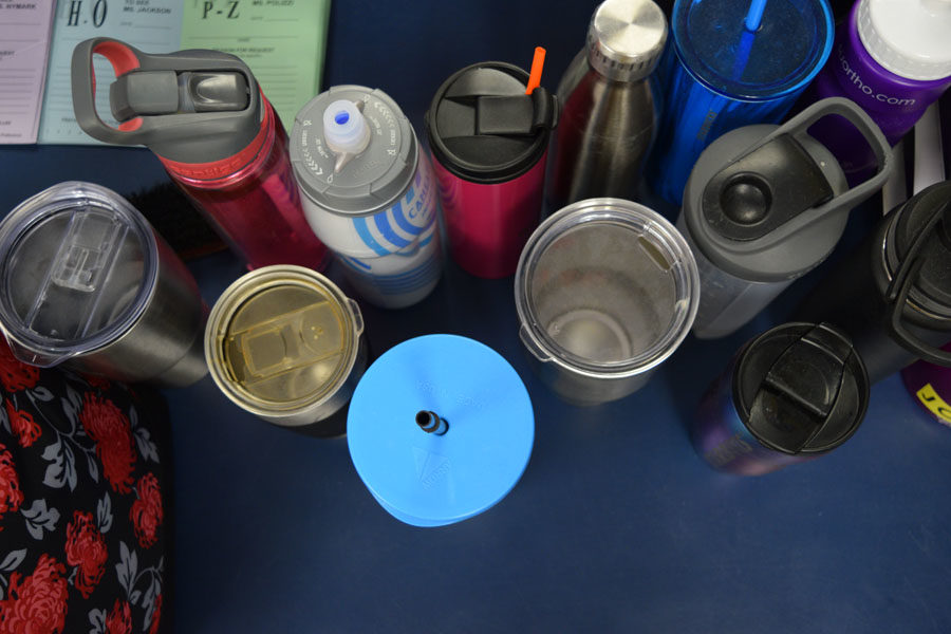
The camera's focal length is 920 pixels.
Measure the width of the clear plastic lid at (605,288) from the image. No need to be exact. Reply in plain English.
I'd say 4 in.
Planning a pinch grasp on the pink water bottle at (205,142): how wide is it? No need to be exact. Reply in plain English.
It measures about 3 in.
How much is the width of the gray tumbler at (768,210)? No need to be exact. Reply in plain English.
I'd say 4 in.
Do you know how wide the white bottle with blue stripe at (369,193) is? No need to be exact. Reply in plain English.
That'd be about 3 in.
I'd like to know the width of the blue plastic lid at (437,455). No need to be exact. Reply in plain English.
4 in
